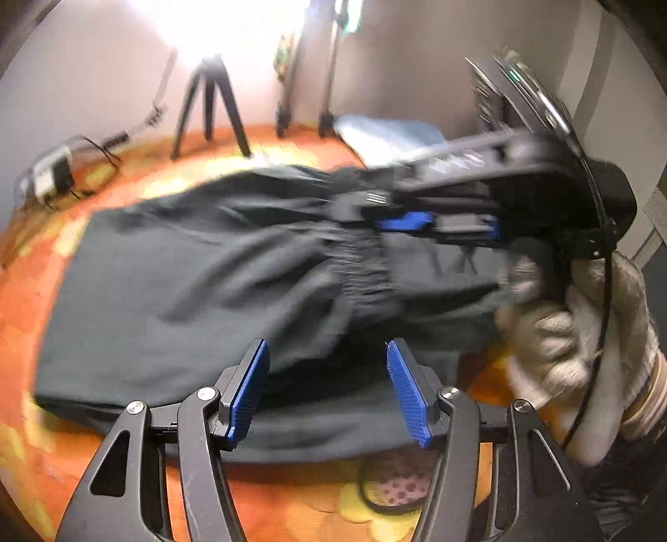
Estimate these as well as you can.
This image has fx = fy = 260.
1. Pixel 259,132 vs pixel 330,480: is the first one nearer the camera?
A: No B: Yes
A
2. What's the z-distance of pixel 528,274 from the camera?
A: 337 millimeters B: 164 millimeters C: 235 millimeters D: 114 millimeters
D
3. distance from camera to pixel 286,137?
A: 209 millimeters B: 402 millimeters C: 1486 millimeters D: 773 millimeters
B
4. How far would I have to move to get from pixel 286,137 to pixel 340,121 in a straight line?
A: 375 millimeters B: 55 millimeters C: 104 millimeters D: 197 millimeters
C
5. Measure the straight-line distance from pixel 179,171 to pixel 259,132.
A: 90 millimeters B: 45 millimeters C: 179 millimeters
C
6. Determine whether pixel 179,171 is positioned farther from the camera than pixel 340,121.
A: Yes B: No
B
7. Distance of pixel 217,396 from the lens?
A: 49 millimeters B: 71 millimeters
B
